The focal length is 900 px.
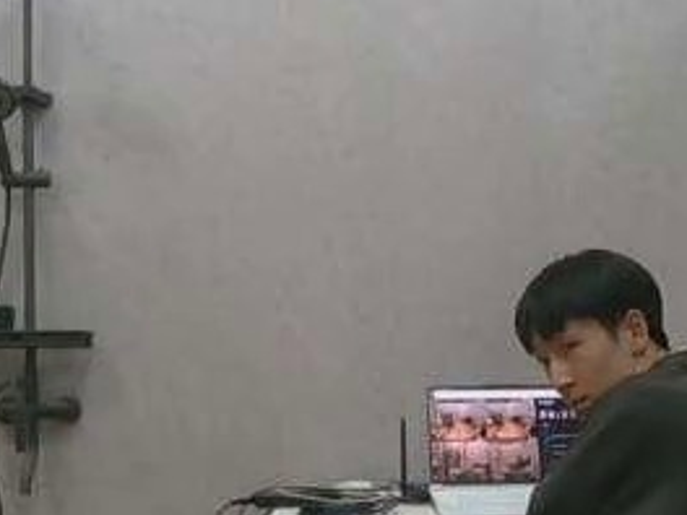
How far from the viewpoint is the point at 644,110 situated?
2094mm

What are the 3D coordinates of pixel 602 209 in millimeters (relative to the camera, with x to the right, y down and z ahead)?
(606, -114, 2072)

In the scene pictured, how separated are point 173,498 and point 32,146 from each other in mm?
817

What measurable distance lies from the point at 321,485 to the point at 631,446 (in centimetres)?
105.5

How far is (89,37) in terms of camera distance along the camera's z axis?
207.2 centimetres

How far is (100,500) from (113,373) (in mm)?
283

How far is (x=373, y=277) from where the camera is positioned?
2049 mm

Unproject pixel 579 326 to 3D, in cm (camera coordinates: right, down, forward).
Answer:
(33.1, 9.5, 123.6)

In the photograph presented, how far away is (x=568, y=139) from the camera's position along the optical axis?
2.08 metres

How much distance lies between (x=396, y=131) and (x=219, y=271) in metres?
0.51

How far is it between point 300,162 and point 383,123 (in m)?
0.21

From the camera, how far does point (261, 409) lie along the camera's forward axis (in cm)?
202.7

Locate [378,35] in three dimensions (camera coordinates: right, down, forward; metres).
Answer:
(0.086, -0.500, 2.087)

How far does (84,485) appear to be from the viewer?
6.612 feet

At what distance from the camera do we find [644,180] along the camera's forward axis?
2.08 metres

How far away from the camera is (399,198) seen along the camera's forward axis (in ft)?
6.76

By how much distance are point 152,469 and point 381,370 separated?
552 millimetres

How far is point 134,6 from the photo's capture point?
6.814ft
